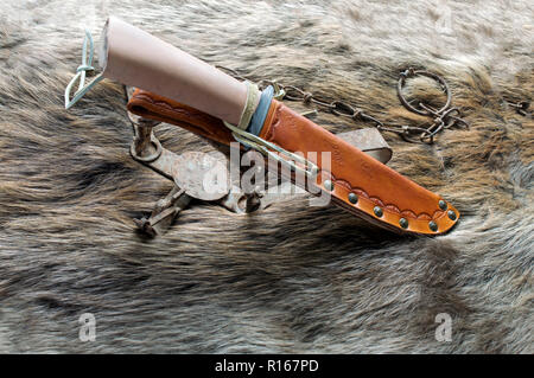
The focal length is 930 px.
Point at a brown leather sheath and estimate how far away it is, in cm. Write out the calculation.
Location: (342, 174)
Endpoints: (138, 89), (456, 222)
Apparent size = √((456 − 138)² + (222 − 89)²) = 345 px
Physical size ≈ 23.1 cm
Distance from the camera = focal length × physical size ÷ apparent size = 930 × 23.1 ÷ 345 = 62.3 cm
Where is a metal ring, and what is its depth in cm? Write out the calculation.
Location: (427, 75)
Endpoints: (396, 85), (451, 97)
Apparent size = √((451 − 396)² + (97 − 85)²) = 56 px
Physical size ≈ 4.3 cm
Distance from the camera = focal length × physical size ÷ apparent size = 930 × 4.3 ÷ 56 = 71.4 cm
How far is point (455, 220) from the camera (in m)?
0.646
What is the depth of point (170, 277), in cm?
61.7
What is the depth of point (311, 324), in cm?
61.4
